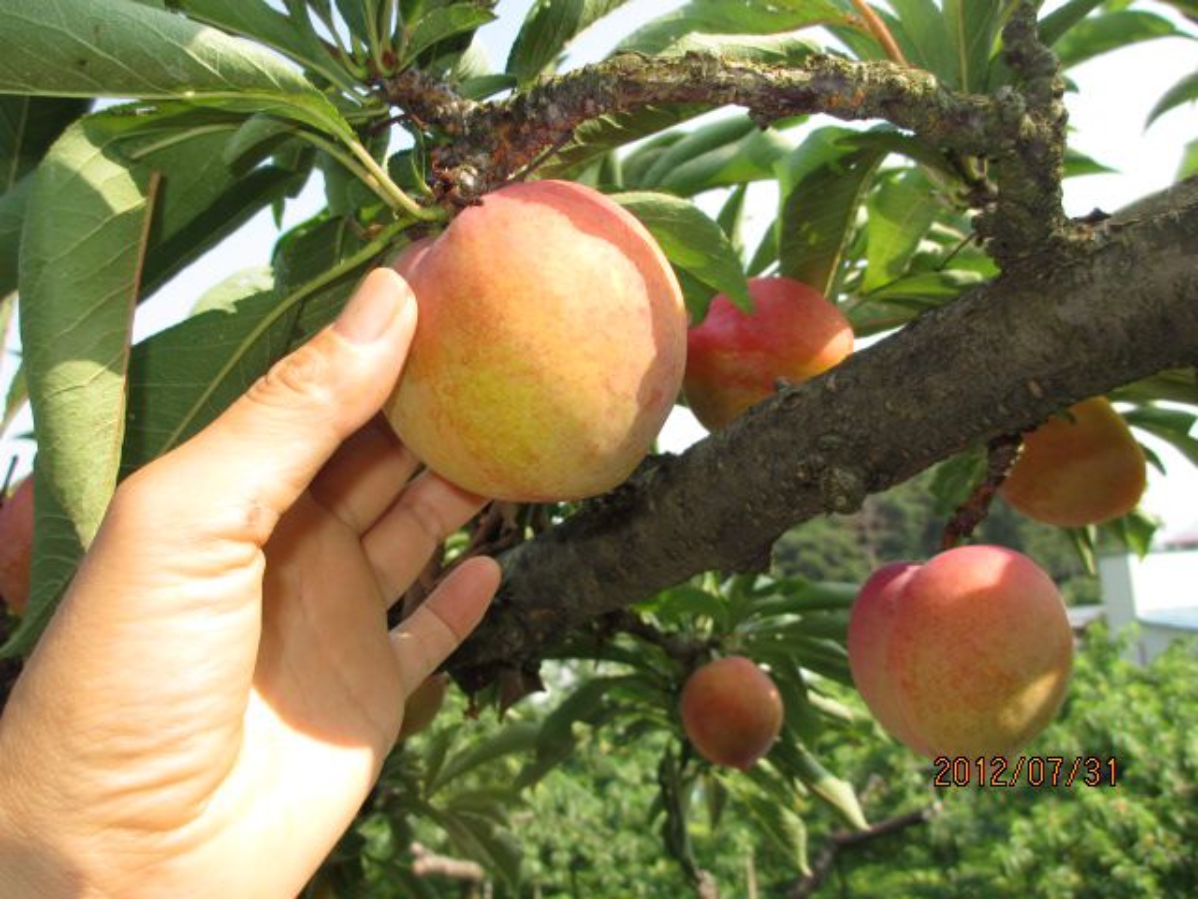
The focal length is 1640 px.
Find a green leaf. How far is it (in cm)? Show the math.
Pixel: (81, 353)
Edge pixels: (25, 648), (92, 117)
Size in pixels = √((92 − 25)² + (648 − 117)²) = 535 px
True size ≈ 11.3 cm
Depth = focal length × true size / size in pixels = 1640 × 11.3 / 535 = 34.6 cm
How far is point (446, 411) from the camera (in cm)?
34.2
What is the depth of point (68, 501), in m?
0.334
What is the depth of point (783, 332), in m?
0.502
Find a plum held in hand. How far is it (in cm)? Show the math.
Pixel: (540, 345)
Edge pixels: (502, 499), (577, 184)
Size in pixels = √((577 − 502)² + (499 − 184)²) = 324 px
True size ≈ 6.8 cm
Depth = focal length × true size / size in pixels = 1640 × 6.8 / 324 = 34.4 cm
